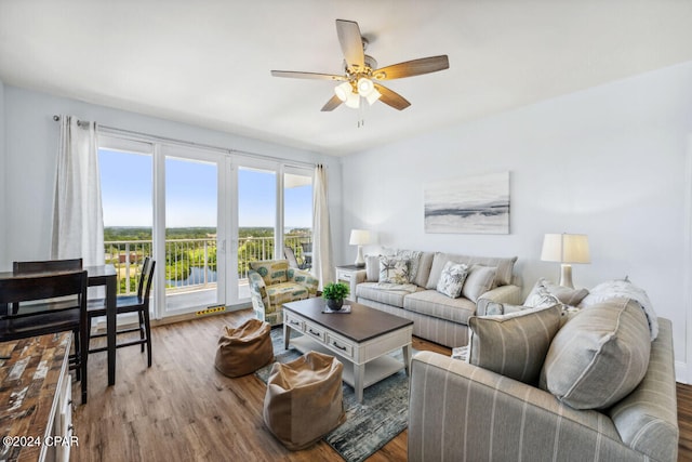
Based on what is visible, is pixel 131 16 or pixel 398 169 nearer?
pixel 131 16

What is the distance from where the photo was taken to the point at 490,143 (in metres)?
3.54

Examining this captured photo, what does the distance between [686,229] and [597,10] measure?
6.28 ft

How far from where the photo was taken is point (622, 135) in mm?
2654

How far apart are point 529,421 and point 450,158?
3.45m

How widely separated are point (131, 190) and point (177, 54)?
2.06 metres

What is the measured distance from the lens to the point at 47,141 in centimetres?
301

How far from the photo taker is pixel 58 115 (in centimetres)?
305

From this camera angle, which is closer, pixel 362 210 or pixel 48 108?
pixel 48 108

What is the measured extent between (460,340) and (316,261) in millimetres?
2887

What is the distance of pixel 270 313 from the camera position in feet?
11.2

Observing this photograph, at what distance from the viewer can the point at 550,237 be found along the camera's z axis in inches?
106

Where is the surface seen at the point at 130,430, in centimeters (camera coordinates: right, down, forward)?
(-133, 123, 178)

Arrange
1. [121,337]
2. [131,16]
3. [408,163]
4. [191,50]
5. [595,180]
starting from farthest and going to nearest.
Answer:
[408,163], [121,337], [595,180], [191,50], [131,16]

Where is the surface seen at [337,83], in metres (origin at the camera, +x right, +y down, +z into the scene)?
(-0.08, -1.38, 2.70)

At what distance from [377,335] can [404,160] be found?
3088 mm

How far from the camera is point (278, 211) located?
4742 millimetres

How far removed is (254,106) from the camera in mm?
3234

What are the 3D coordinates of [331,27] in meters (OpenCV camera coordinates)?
(-0.10, -1.36, 1.93)

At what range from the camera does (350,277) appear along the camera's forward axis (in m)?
4.16

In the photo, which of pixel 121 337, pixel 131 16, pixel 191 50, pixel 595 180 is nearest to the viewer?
pixel 131 16

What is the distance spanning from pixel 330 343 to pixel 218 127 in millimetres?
3246
